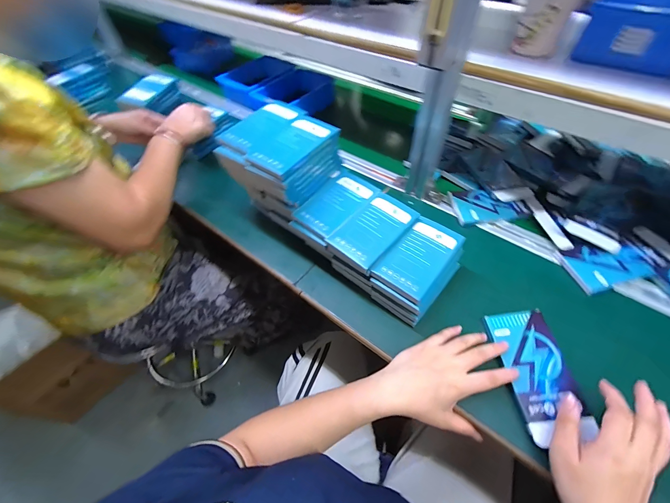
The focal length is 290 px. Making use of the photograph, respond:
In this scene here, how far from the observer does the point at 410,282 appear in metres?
0.391

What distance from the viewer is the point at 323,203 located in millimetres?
468

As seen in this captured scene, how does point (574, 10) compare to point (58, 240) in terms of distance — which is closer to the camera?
point (574, 10)

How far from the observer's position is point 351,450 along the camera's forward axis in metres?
0.490

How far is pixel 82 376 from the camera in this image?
2.995 ft

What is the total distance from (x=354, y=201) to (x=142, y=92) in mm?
645

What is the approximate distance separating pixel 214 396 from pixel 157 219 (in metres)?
0.768

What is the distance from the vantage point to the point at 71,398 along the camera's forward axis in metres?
0.930

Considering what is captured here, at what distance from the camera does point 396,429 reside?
76.5 cm

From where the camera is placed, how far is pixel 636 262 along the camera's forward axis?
0.440 metres

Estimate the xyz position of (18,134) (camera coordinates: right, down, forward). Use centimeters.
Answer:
(-35.6, -13.2, 33.0)

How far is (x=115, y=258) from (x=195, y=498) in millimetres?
472

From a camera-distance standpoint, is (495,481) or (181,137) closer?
(495,481)

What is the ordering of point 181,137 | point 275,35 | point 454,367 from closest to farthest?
point 454,367 < point 181,137 < point 275,35

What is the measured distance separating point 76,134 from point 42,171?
64 mm

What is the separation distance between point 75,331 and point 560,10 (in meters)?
0.937

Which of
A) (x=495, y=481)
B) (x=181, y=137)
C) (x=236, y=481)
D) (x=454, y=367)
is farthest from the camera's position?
(x=181, y=137)

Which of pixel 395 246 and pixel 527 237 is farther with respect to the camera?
pixel 527 237

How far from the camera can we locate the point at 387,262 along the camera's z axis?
1.330 ft

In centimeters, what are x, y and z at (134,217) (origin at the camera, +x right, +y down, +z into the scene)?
(-32.1, -5.4, 47.1)

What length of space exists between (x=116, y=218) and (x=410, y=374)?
1.605 feet

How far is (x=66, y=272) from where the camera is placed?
0.513 meters

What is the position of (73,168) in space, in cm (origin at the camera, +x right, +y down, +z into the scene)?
(-33.3, -10.6, 37.4)
